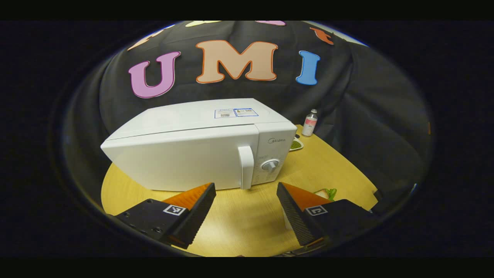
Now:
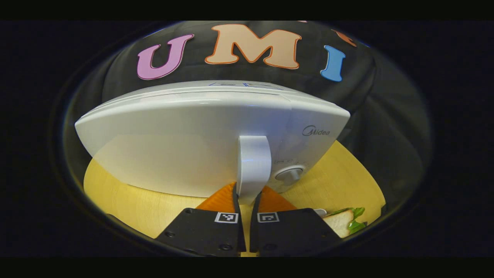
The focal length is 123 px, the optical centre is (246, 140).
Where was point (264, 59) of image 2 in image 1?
[246, 74]
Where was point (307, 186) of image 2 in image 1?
[292, 176]
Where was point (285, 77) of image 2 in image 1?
[266, 87]
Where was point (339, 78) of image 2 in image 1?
[314, 82]
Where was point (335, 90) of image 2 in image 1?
[313, 92]
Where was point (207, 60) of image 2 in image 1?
[197, 80]
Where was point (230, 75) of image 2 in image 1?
[219, 91]
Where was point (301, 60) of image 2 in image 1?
[278, 69]
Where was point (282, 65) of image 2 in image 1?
[262, 78]
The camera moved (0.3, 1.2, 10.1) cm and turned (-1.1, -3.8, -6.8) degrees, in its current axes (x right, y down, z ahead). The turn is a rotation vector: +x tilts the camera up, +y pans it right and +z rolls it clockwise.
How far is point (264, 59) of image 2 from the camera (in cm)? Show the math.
Same point in image 1: (246, 74)
Lens distortion: too large to triangulate
Depth ≈ 37.8 cm
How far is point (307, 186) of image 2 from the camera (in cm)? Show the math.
Same point in image 1: (292, 176)
Lens distortion: too large to triangulate
Depth ≈ 27.7 cm
